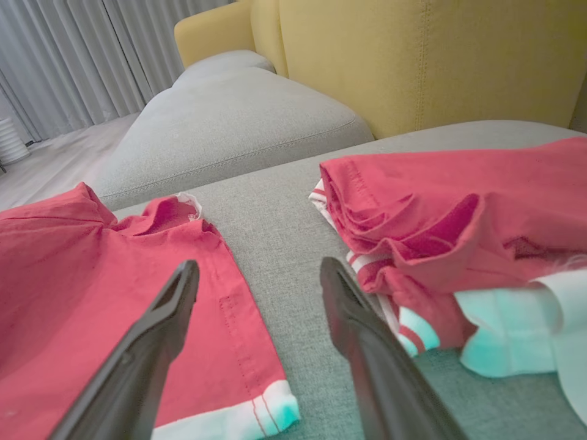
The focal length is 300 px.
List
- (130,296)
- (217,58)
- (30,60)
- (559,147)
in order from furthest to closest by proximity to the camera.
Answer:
1. (30,60)
2. (217,58)
3. (559,147)
4. (130,296)

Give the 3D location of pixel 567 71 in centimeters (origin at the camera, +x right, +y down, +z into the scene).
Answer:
(41.7, -22.6, 50.8)

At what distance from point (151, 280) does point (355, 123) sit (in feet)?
1.615

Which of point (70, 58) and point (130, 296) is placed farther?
point (70, 58)

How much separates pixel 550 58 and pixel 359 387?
2.025ft

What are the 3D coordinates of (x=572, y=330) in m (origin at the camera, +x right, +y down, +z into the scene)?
(0.105, 0.042, 0.119)

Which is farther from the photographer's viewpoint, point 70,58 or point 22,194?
point 70,58

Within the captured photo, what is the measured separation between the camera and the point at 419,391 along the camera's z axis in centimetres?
6.2

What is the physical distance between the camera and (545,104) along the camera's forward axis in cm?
52.7

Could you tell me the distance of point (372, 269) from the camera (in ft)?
0.536

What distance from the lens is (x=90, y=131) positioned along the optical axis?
9.504 feet

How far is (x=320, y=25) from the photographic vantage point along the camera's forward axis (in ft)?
2.684

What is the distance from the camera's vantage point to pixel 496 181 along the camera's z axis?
0.172m

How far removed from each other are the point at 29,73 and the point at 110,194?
361.9cm

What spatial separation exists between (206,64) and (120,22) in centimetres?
161.4

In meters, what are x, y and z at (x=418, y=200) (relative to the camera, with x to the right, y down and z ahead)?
(0.052, -0.008, 0.135)

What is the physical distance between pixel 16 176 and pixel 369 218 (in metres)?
2.936

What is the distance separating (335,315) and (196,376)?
82 mm

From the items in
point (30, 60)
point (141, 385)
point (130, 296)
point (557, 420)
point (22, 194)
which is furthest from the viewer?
point (30, 60)

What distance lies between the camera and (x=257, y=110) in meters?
0.627

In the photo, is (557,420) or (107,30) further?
(107,30)

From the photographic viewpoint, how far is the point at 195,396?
0.120 metres

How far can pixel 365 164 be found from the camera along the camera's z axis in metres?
0.186
